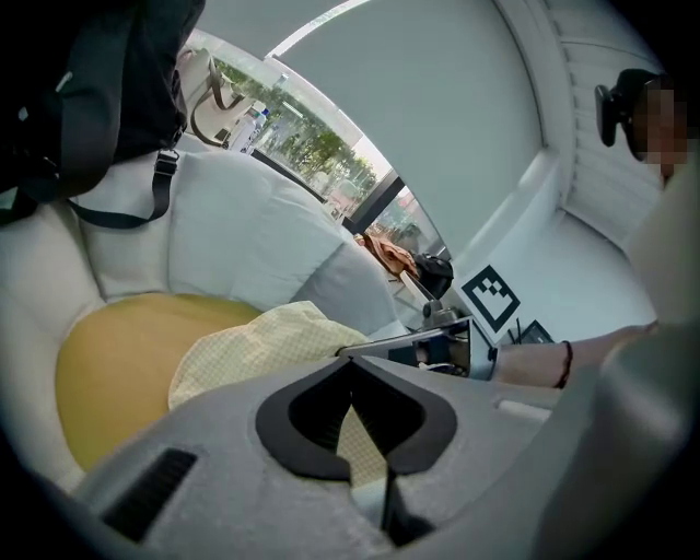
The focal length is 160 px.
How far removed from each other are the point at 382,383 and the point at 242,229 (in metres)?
0.40

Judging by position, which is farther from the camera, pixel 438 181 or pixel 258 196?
pixel 438 181

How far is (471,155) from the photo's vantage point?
2.589 feet

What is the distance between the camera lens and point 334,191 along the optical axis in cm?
60.4

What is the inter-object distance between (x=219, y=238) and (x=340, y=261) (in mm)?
295

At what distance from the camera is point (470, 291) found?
0.447 ft

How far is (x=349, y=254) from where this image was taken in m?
0.46

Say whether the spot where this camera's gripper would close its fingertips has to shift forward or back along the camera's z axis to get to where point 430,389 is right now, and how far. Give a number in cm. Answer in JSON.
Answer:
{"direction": "back", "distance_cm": 4.9}

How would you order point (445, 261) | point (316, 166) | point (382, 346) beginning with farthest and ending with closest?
point (445, 261) → point (316, 166) → point (382, 346)

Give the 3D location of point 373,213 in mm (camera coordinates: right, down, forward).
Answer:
(130, -346, 901)

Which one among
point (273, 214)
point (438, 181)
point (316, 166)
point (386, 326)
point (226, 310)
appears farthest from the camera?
point (316, 166)

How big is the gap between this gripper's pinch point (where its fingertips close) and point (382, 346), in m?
0.04

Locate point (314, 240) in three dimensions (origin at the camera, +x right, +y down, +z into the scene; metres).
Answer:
(-0.094, -0.090, 0.419)

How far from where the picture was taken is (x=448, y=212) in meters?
1.01

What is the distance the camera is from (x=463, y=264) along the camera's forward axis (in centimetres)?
128.6

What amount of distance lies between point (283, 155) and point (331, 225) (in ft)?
2.63

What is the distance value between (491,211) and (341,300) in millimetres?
1621

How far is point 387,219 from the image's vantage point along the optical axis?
1276 mm

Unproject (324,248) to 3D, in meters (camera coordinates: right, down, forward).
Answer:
(-0.070, -0.070, 0.436)

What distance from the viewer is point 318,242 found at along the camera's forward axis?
0.42 meters

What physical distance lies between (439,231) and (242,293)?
121.2 cm

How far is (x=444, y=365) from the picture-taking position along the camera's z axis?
134 mm

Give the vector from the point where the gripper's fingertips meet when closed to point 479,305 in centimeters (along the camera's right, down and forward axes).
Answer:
(11.1, -2.5, 1.9)

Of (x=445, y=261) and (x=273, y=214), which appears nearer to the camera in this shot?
(x=273, y=214)

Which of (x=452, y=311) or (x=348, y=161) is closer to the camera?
(x=452, y=311)

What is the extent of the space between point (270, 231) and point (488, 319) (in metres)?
0.43

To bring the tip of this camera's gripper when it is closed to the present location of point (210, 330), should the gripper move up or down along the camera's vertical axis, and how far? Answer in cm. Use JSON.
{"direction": "down", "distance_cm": 4.2}
